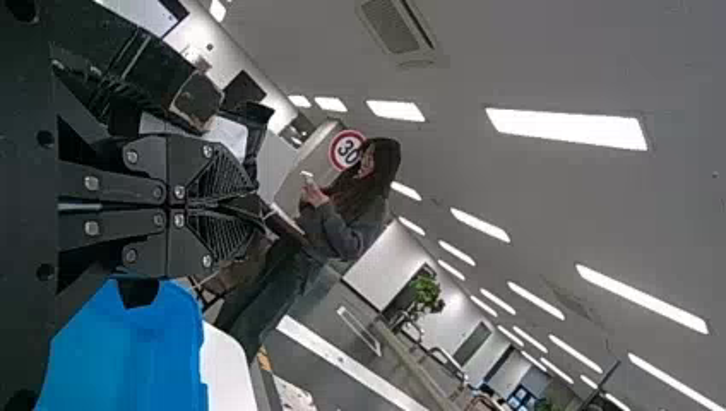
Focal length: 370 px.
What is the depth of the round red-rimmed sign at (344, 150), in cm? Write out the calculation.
Physical size ≈ 42.2 cm
Edge pixels: (339, 168), (351, 130)
Size in the image = √((351 - 339)² + (168 - 130)²) = 40 px
Distance from the camera = focal length · physical size / size in the image = 370 · 42.2 / 40 = 390.4 cm
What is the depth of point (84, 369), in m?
0.437
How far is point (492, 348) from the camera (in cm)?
714.5
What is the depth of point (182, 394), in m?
0.423
